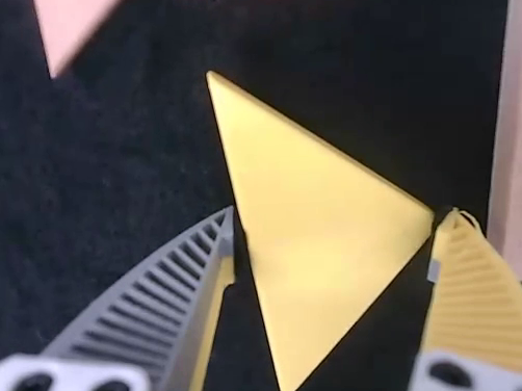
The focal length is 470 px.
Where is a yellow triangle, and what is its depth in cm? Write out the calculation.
Position in the image: (333, 232)
Opposite edges: (247, 235), (411, 197)
Size in pixels = √((411 − 247)² + (235 − 197)²) = 168 px
Real size ≈ 4.1 cm
Depth = focal length × real size / size in pixels = 470 × 4.1 / 168 = 11.5 cm
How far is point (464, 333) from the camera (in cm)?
8.4
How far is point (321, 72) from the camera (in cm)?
10.9
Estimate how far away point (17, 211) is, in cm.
12.2
